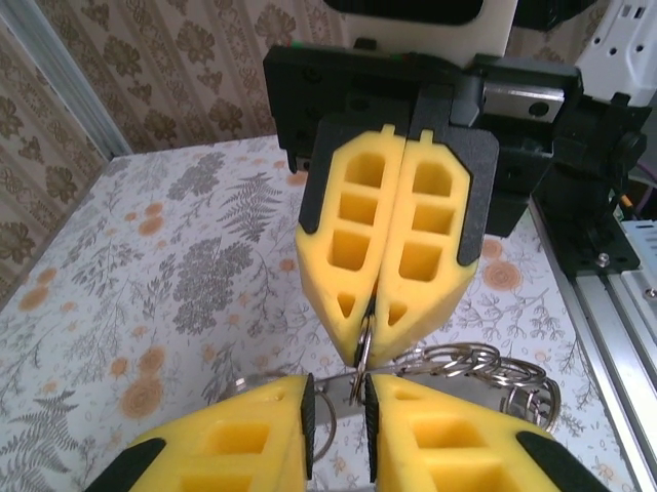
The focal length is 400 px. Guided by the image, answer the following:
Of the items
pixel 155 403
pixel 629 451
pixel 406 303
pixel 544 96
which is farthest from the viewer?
pixel 155 403

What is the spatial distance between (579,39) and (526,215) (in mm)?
342

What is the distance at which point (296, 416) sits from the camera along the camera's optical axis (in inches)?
2.80

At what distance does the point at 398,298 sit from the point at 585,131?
353 millimetres

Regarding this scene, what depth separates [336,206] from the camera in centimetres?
11.3

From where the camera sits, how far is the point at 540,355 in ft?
1.20

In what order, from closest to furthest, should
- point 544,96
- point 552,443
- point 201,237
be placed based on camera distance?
1. point 552,443
2. point 544,96
3. point 201,237

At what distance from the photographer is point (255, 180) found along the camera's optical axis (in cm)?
63.6

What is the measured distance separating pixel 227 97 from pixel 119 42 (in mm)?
194

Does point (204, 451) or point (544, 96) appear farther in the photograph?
point (544, 96)

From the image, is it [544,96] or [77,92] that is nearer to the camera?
[544,96]

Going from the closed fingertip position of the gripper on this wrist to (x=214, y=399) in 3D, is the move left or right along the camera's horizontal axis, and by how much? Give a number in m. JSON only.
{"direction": "left", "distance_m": 0.119}

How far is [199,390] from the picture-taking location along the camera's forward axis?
40.7 cm

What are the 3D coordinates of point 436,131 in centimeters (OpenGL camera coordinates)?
(3.1, 3.4, -11.7)

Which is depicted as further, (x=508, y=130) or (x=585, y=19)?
(x=585, y=19)

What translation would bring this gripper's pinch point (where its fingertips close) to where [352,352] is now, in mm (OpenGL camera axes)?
(4, 7, -11)

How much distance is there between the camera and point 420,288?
0.348ft

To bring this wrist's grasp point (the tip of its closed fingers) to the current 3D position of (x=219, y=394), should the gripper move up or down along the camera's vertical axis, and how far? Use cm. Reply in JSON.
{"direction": "down", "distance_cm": 11.4}

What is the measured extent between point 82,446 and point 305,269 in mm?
412

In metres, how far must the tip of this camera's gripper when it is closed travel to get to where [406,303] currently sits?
0.03

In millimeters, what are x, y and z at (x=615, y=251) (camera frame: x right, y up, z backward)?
(295, -5, -412)

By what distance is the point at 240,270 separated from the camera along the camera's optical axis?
0.51 meters

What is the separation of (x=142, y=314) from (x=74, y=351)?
0.281 feet

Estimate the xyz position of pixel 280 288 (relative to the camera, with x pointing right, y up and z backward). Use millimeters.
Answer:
(-61, -50, -478)

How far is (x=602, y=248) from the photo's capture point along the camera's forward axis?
1.367 ft

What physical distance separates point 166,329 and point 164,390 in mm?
77

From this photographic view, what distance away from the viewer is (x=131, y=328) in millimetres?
480
